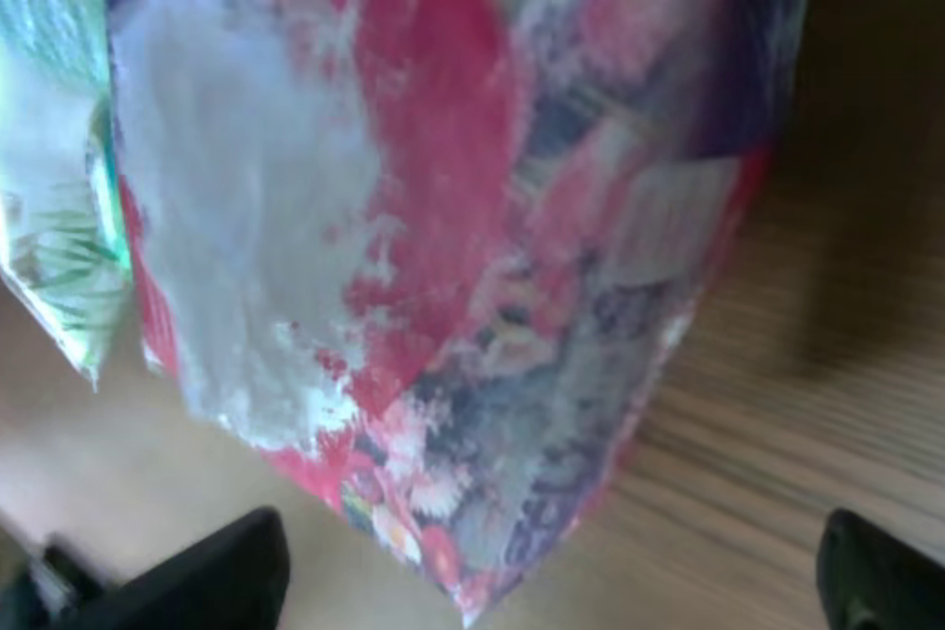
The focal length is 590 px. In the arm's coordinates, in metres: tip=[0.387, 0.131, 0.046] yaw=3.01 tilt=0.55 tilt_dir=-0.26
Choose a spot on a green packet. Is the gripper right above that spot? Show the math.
Green packet: at (39, 73)
Where the gripper would land: (667, 406)
Error right in the image ≈ -0.183 m
Error up in the image ≈ 0.075 m
Image right, in the arm's axes = (cos(yaw), sin(yaw)) = (cos(3.01), sin(3.01)) = (-0.991, 0.131)
Image up, in the arm's axes = (-sin(yaw), cos(yaw)) = (-0.131, -0.991)
Move = error right · image right + error up · image up = -0.183 · (-0.991, 0.131) + 0.075 · (-0.131, -0.991) = (0.172, -0.098) m
Target = tip + move = (0.387, 0.131) + (0.172, -0.098) = (0.559, 0.033) m
Length of the move = √(0.172² + (-0.098)²) = 0.198 m
Lined up (within 0.02 m)? 0.198 ≥ 0.02, so no
